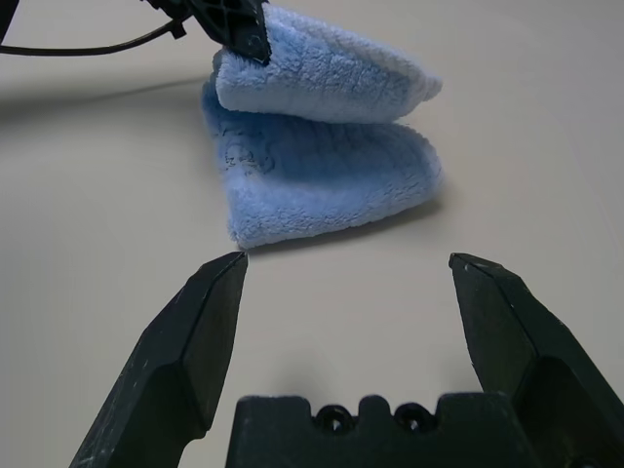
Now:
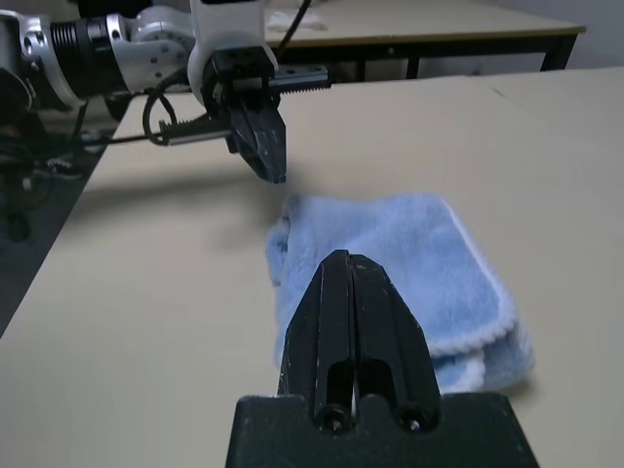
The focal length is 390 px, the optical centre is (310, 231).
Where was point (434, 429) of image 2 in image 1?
on the gripper
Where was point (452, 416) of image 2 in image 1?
on the gripper
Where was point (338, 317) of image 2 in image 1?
on the gripper
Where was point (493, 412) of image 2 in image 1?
on the gripper
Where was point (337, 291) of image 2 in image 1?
on the gripper
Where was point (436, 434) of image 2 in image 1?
on the gripper
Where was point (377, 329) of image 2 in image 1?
on the gripper
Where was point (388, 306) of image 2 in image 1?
on the gripper
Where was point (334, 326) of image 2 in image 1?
on the gripper
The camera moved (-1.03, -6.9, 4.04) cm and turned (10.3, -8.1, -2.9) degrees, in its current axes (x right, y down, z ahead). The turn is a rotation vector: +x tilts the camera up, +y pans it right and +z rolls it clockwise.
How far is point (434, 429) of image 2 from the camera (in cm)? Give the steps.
In image 1: it moves with the camera, so can't triangulate
Depth by eye ≈ 6.0 cm
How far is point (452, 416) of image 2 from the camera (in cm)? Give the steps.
In image 1: it moves with the camera, so can't triangulate
Depth by eye ≈ 6.2 cm
